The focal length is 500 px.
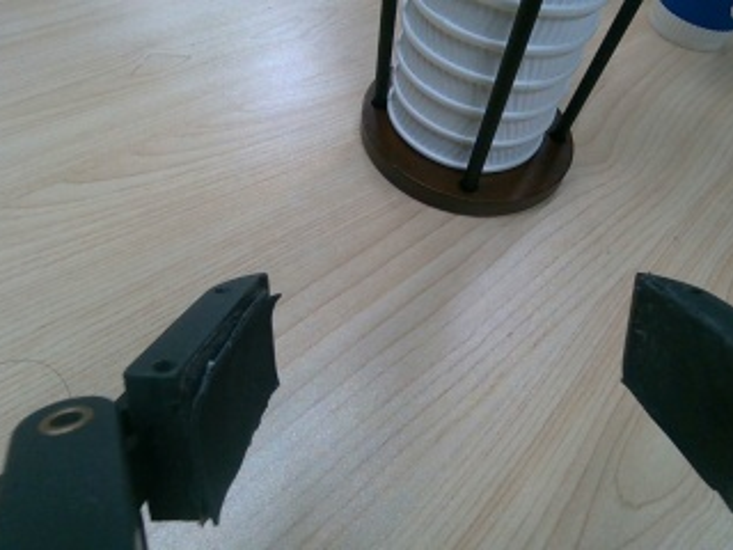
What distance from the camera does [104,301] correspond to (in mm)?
185

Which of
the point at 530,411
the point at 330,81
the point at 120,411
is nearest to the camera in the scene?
the point at 120,411

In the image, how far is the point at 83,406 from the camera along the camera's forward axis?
0.07 metres

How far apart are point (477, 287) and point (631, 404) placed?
0.07 metres

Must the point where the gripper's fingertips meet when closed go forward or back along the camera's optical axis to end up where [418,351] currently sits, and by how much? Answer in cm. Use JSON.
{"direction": "forward", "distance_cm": 7.3}

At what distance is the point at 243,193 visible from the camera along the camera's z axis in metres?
0.22

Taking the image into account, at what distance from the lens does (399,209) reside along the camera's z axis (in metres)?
0.22

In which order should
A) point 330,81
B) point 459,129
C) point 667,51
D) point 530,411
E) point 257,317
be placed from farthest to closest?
point 667,51 → point 330,81 → point 459,129 → point 530,411 → point 257,317

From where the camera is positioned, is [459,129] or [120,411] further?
[459,129]

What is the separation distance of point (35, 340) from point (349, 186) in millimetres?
133

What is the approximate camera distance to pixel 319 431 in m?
0.17

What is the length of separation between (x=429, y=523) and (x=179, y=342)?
11.5 cm

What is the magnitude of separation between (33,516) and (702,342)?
0.293 feet

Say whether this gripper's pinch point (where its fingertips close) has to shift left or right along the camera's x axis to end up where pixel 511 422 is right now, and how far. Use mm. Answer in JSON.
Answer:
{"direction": "right", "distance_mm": 35}

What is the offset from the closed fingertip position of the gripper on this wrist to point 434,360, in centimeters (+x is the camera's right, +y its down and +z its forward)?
(0.9, 2.4, 7.1)

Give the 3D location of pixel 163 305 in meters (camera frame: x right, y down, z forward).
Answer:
(-0.074, 0.011, 0.186)

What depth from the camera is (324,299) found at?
19.4 centimetres

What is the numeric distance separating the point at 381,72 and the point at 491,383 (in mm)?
147

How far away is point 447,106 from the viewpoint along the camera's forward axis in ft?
0.66

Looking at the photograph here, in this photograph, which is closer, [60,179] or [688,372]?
[688,372]

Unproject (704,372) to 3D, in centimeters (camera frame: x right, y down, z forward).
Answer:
(5.2, 1.5, 7.4)

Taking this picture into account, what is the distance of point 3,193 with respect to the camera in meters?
0.21

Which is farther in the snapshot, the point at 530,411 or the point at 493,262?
the point at 493,262

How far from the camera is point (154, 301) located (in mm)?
187

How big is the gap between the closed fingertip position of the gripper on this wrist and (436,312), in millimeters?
84

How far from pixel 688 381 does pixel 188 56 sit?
0.895ft

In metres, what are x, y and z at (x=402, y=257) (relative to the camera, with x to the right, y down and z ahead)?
(0.015, -0.007, 0.208)
